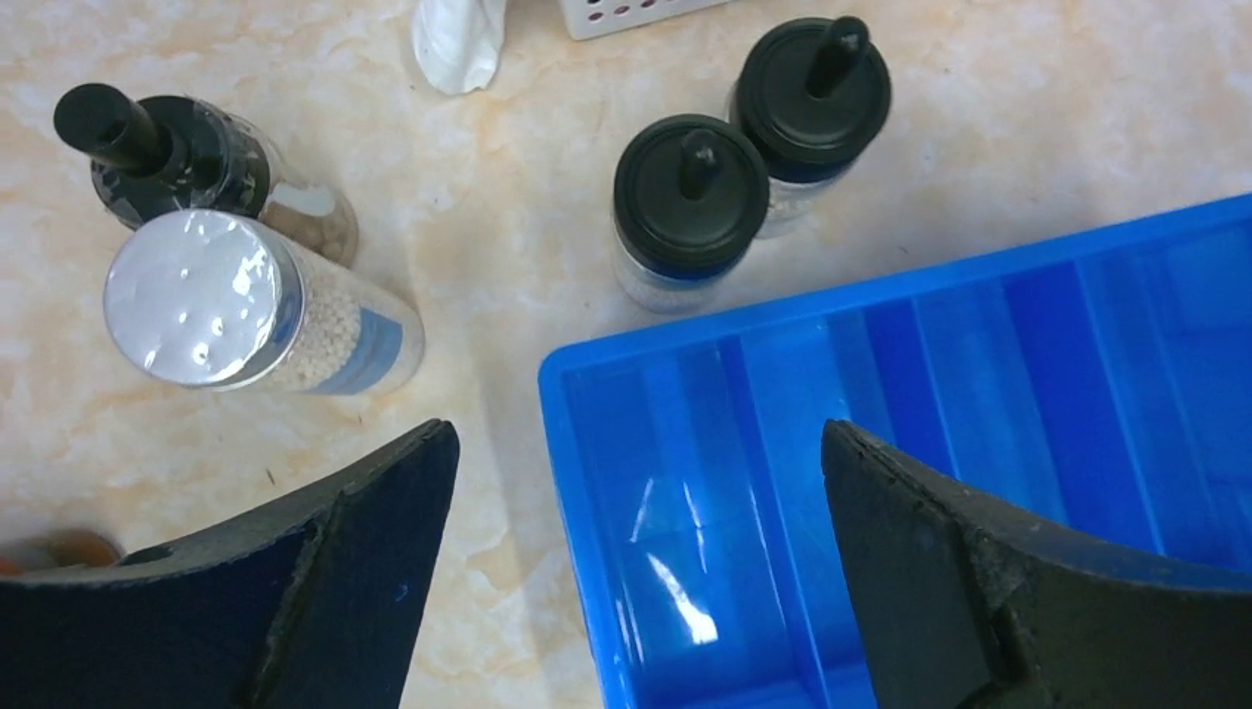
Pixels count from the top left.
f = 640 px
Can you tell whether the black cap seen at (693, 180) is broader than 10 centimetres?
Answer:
no
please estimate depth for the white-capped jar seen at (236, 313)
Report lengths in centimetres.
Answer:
19.8
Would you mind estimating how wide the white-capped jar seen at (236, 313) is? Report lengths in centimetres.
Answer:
5.4
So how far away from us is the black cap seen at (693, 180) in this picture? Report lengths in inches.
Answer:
8.9
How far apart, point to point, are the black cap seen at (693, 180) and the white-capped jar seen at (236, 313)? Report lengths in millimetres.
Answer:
155
